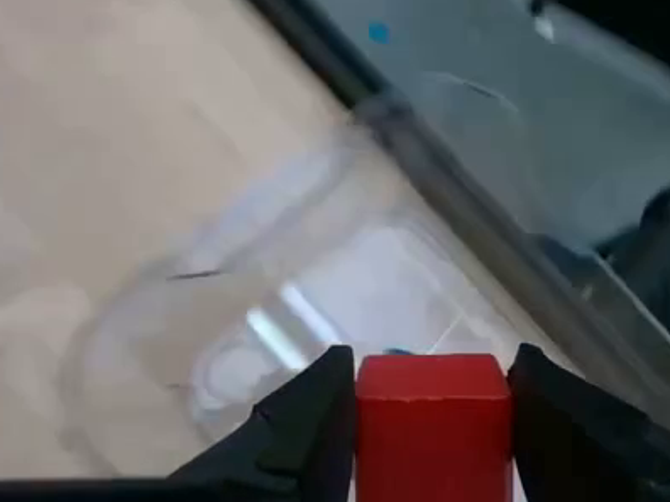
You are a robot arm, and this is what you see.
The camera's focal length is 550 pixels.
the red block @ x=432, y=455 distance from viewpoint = 91 millimetres
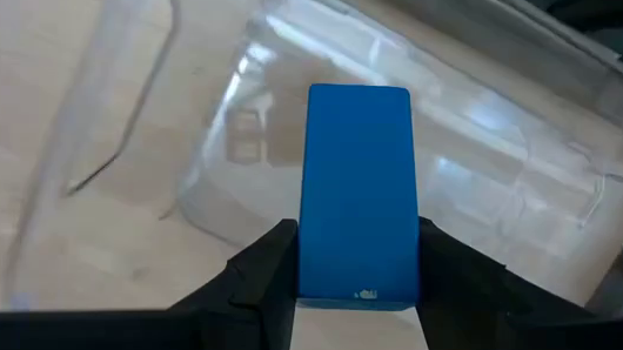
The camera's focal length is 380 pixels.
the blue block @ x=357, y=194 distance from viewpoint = 94 millimetres
